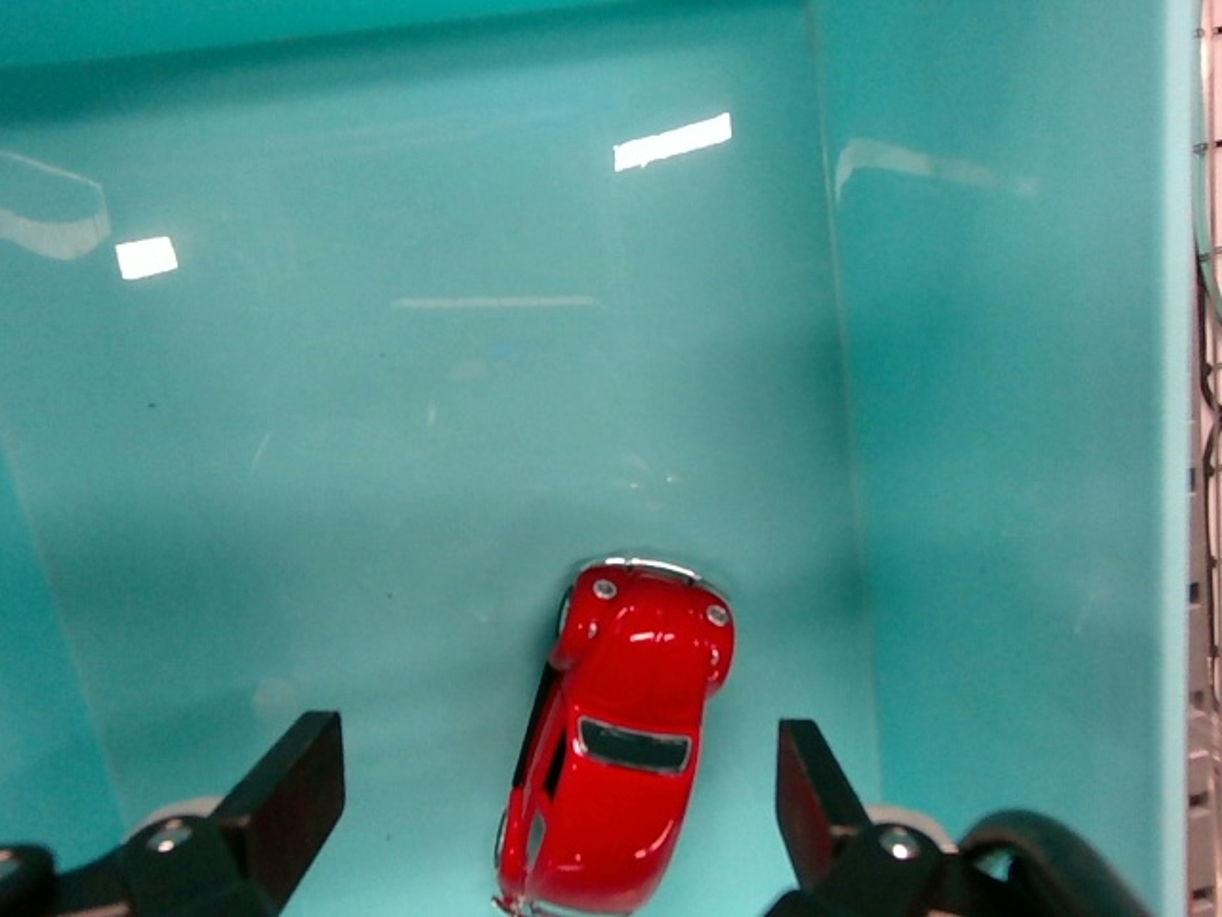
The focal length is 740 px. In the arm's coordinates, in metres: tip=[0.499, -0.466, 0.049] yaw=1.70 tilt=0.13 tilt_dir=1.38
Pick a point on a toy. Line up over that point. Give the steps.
Toy: pixel (623, 736)
Going straight down, the gripper lands at: (559, 673)
Gap right in the picture ≈ 0.016 m
Gap up in the picture ≈ -0.012 m
Picture right, in the arm's axes = (cos(yaw), sin(yaw)) = (cos(1.70), sin(1.70)) = (-0.129, 0.992)
Picture up, in the arm's axes = (-sin(yaw), cos(yaw)) = (-0.992, -0.129)
Move = gap right · picture right + gap up · picture up = 0.016 · (-0.129, 0.992) + (-0.012) · (-0.992, -0.129) = (0.010, 0.017) m
Target = tip + move = (0.499, -0.466) + (0.010, 0.017) = (0.509, -0.449) m
Length of the move = √(0.010² + 0.017²) = 0.01972 m
Already lined up (within 0.02 m)? 0.01972 < 0.02, so yes
